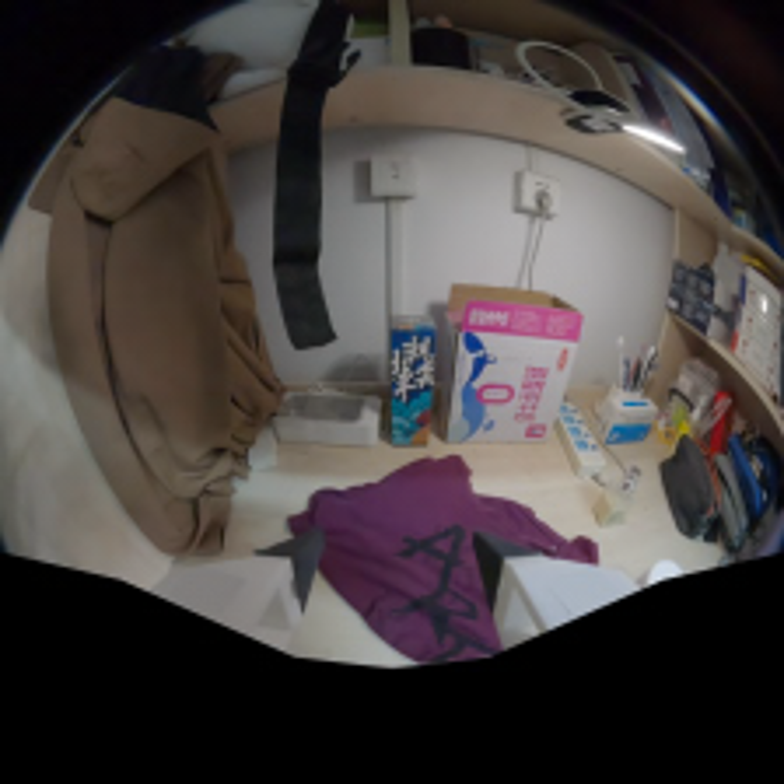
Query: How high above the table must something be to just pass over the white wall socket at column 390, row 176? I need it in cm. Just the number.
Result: 52.1
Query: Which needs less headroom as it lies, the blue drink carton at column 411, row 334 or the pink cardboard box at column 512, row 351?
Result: blue drink carton
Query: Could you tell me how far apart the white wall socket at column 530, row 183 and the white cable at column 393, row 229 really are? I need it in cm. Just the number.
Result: 29.5
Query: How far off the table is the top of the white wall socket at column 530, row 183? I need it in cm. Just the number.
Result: 52.1
